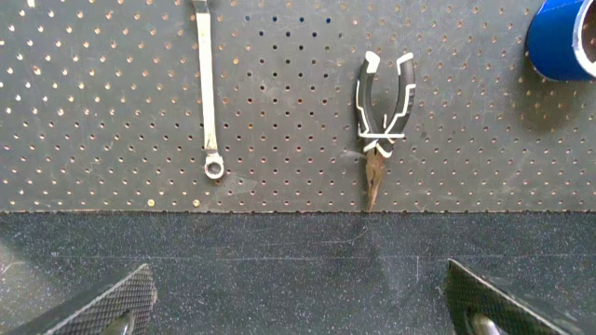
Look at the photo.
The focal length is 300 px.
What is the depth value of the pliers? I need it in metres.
0.326 m
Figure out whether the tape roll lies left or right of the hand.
Right
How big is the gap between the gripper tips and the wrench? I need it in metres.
0.248 m
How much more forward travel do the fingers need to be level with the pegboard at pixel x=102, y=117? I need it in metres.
0.220 m
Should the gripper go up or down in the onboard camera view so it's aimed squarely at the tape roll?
Up
